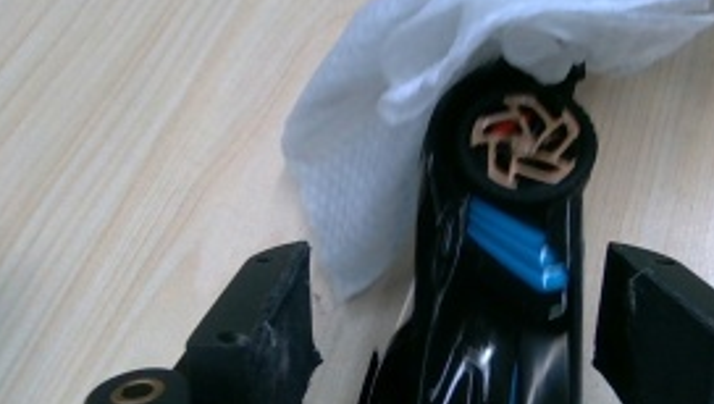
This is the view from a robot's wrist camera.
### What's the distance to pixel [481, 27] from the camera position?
Approximately 0.080 m

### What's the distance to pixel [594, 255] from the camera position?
Approximately 0.140 m

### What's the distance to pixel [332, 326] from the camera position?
Approximately 0.147 m

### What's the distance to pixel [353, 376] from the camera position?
Approximately 0.140 m

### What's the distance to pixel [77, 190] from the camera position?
Approximately 0.187 m

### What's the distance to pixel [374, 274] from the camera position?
Approximately 0.147 m

